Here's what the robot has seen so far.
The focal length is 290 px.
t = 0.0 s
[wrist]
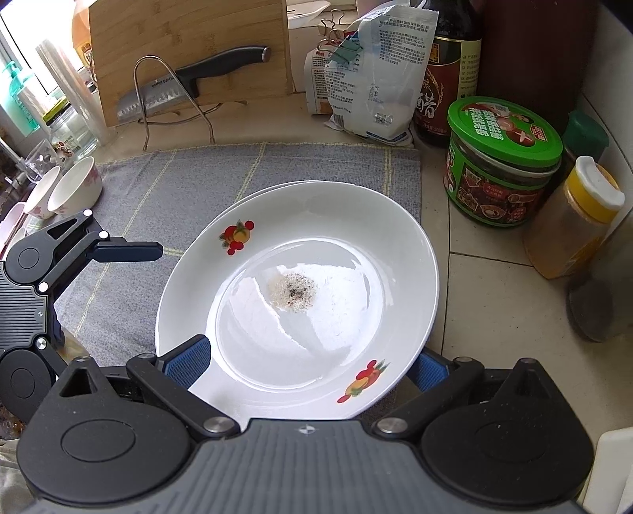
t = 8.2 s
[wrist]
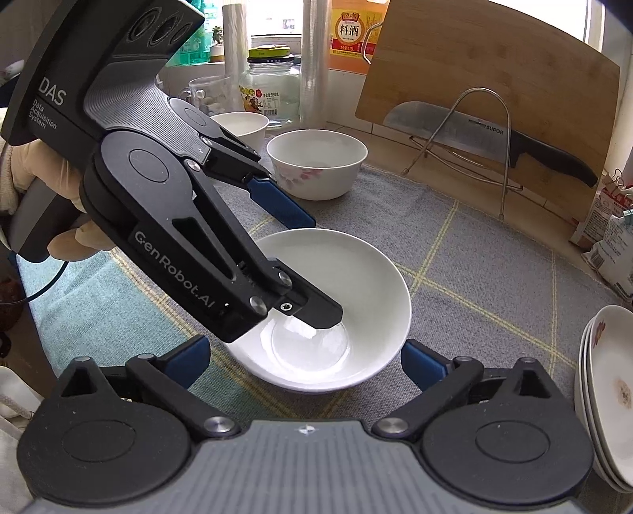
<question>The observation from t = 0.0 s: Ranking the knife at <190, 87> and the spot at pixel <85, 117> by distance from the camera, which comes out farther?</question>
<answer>spot at pixel <85, 117></answer>
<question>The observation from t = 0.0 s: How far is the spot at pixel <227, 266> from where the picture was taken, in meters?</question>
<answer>0.201</answer>
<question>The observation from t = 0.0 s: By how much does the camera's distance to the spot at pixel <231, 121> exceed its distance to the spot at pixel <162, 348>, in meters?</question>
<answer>0.216</answer>
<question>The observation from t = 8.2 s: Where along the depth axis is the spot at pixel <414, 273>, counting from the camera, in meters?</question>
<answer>0.244</answer>
